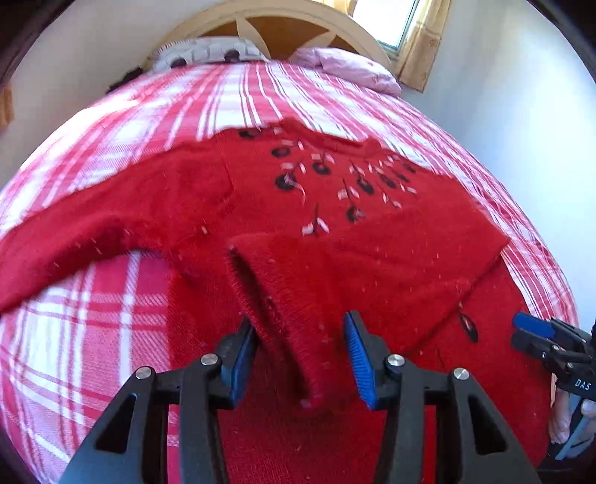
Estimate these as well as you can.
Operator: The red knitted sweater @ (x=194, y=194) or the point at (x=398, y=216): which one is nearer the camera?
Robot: red knitted sweater @ (x=194, y=194)
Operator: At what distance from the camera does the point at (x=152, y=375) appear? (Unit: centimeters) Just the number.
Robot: 6.3
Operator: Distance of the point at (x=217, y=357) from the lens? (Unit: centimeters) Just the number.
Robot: 7.7
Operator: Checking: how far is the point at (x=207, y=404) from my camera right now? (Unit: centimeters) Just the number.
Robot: 5.4
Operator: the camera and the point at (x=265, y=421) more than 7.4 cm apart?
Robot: Yes.
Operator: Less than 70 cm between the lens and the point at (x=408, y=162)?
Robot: Yes.
